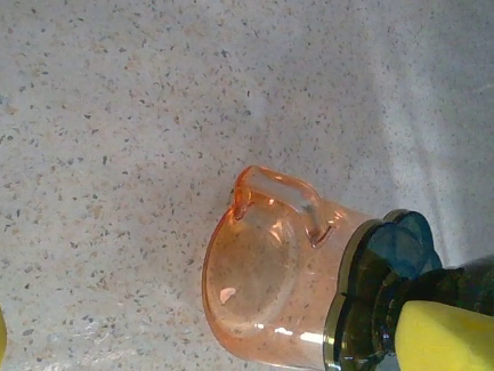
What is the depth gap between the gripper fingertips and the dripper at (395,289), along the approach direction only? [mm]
81 millimeters.
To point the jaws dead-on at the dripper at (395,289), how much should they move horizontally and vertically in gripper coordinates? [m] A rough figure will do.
Right by 0.09 meters and down by 0.07 meters.
